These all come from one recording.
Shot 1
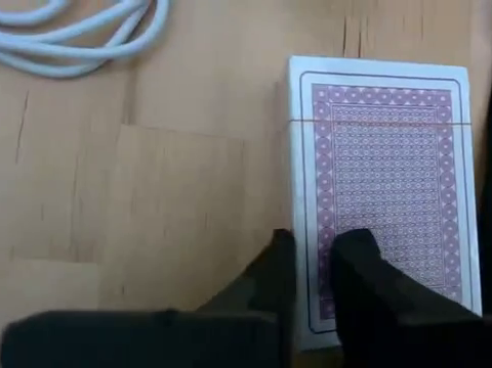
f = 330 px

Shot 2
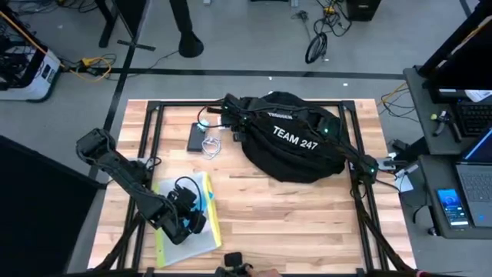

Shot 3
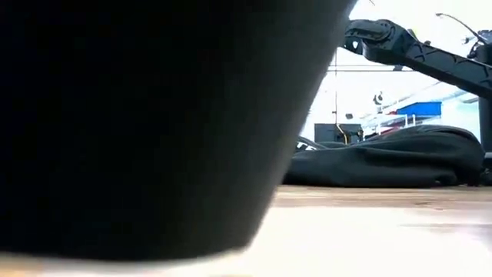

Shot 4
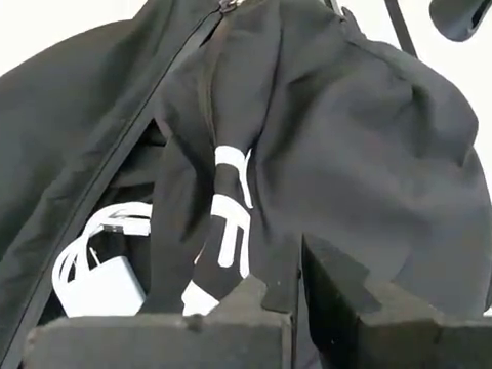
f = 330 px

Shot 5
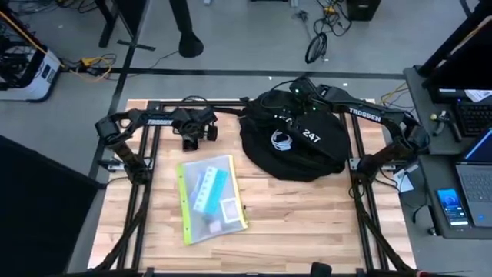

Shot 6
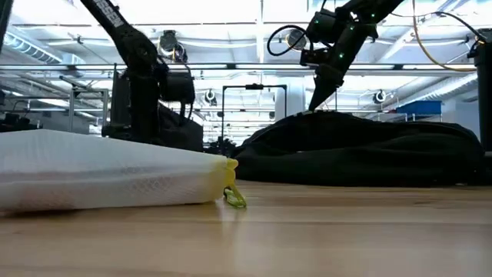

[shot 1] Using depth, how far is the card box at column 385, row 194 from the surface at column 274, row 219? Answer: Approx. 0.038 meters.
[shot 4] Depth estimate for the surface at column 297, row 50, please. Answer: Approx. 0.190 meters.
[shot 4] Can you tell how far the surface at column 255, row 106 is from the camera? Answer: Approx. 0.156 meters.
